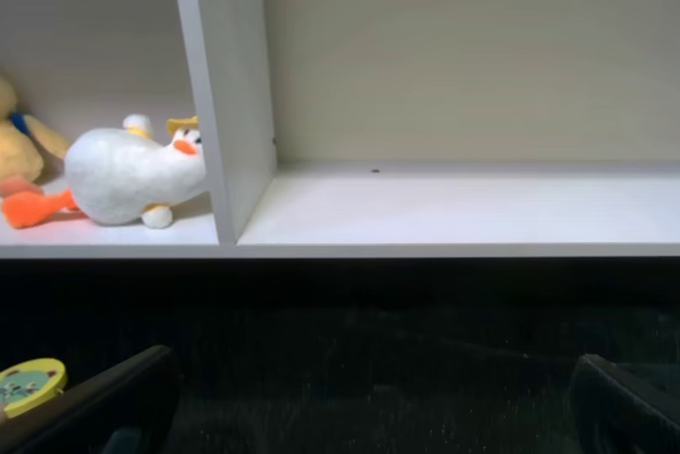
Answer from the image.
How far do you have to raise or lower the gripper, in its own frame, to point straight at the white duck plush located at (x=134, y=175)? 38 millimetres down.
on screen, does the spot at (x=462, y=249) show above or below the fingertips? Above.
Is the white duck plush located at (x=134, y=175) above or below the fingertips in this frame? Above.
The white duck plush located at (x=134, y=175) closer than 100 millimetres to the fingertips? No.
